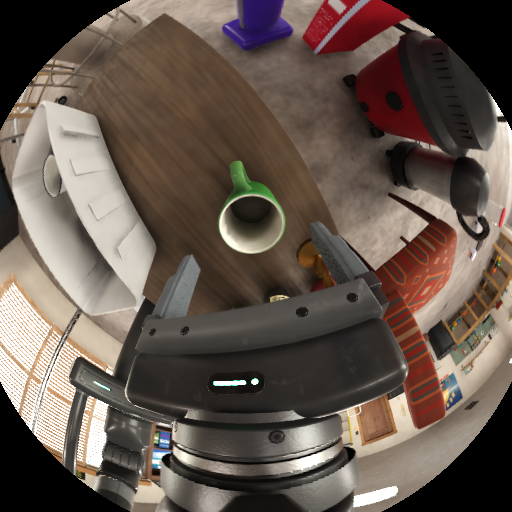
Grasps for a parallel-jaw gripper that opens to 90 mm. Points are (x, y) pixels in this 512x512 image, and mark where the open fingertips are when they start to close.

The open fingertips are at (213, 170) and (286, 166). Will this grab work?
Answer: No

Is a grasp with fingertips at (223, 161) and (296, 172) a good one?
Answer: No

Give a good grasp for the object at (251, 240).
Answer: [[220, 200], [286, 215]]

